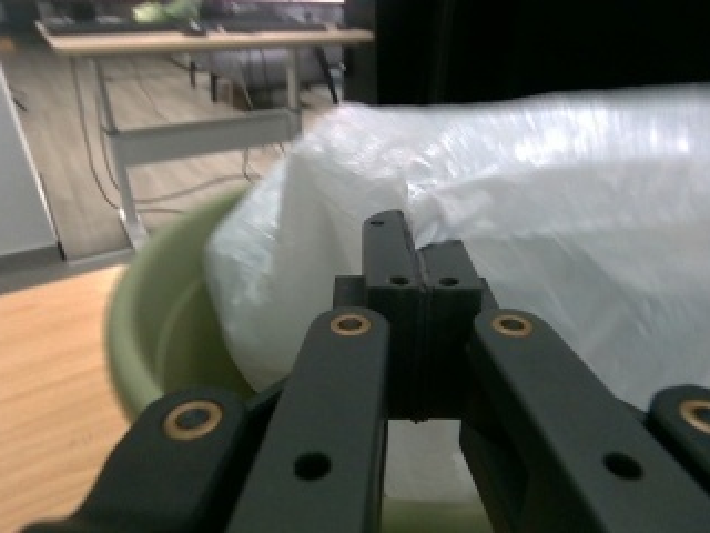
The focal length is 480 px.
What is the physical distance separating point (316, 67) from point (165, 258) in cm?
382.6

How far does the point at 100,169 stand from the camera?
2459 millimetres

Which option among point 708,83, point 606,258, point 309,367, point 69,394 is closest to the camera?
point 309,367

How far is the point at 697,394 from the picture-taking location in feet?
0.193

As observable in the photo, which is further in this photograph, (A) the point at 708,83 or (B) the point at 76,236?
(B) the point at 76,236

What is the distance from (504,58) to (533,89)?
0.154m

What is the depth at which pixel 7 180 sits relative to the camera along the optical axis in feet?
5.079

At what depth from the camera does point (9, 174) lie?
5.062 feet

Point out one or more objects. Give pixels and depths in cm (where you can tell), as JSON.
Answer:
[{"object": "bag", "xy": [624, 223]}, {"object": "bucket", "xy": [154, 323], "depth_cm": 17.8}]

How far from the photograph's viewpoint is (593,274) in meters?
0.137

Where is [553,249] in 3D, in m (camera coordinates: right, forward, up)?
(0.057, 0.137, 0.005)

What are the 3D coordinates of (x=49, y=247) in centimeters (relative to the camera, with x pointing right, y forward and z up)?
(-103.8, 167.5, 6.5)

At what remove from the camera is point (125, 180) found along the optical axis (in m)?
1.830

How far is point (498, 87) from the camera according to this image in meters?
1.585

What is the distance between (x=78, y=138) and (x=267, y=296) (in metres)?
3.226

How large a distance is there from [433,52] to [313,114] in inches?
79.99

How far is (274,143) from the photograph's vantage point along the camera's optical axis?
2117 mm

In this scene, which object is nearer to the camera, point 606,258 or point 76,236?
point 606,258
